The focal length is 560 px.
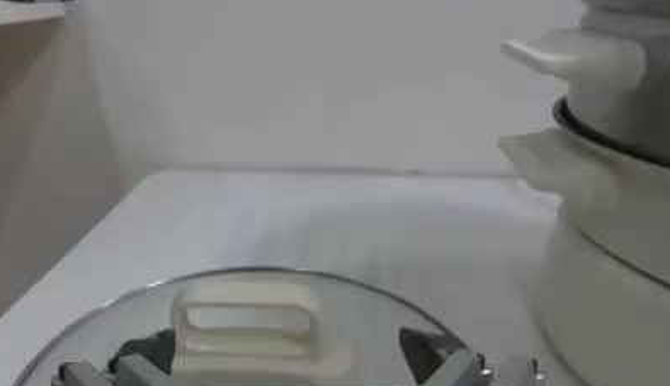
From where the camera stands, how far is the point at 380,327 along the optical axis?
39.0 cm

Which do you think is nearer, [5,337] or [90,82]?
[5,337]

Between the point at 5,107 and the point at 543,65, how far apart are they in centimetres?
65.8

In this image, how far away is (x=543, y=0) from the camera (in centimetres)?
62.6

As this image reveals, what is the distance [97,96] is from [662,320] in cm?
62.3

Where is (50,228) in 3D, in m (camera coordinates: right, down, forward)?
(-0.399, 0.050, 0.737)

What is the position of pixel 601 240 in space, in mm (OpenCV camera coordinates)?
(140, 26, 317)

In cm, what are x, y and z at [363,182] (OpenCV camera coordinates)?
(3.1, -1.2, 66.9)

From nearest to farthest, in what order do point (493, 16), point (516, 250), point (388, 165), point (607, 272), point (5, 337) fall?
point (607, 272)
point (5, 337)
point (516, 250)
point (493, 16)
point (388, 165)

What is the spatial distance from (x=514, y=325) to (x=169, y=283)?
0.857 ft

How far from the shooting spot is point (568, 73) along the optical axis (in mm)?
286

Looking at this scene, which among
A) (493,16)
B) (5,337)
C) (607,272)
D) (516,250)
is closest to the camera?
(607,272)

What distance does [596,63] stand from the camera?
11.07 inches

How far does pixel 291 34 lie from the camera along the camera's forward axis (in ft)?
2.115

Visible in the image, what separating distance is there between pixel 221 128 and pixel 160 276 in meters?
0.276

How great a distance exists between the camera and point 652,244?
0.287 metres

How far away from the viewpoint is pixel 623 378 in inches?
12.25

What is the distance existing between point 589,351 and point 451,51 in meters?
0.400

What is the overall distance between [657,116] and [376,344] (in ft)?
0.672

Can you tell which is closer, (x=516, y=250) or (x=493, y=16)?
(x=516, y=250)

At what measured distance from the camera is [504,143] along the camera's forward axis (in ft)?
1.198

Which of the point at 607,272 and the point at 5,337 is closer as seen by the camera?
the point at 607,272

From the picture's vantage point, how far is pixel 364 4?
2.073 feet
